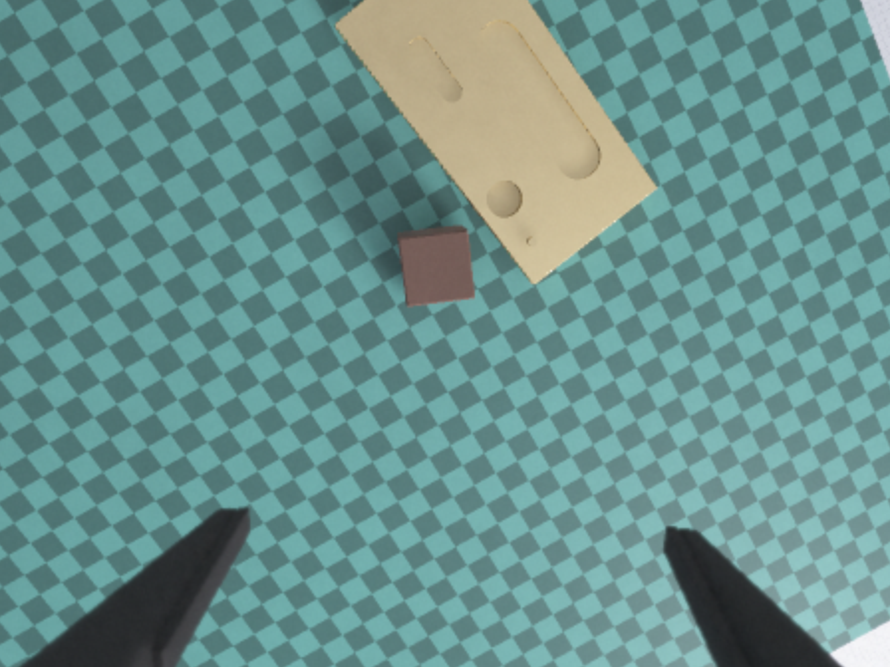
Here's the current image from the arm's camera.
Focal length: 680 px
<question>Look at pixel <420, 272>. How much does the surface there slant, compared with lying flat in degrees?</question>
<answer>0</answer>
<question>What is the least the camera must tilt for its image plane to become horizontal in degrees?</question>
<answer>14</answer>
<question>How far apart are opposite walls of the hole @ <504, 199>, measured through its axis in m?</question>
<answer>0.02</answer>
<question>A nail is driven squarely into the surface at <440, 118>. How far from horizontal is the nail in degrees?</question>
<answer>90</answer>
